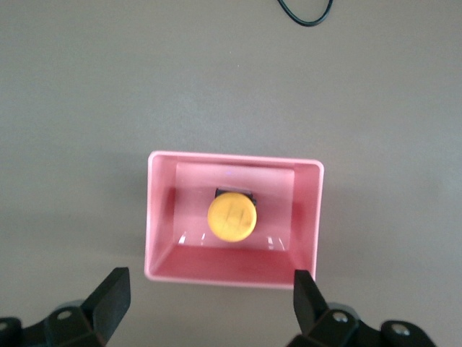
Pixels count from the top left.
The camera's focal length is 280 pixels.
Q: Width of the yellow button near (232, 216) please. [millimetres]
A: 39 millimetres
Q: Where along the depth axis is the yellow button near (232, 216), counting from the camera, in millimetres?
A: 223 millimetres
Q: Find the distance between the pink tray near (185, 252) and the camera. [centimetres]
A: 28.7 centimetres
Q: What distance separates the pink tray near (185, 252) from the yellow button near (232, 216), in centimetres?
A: 9.3 centimetres
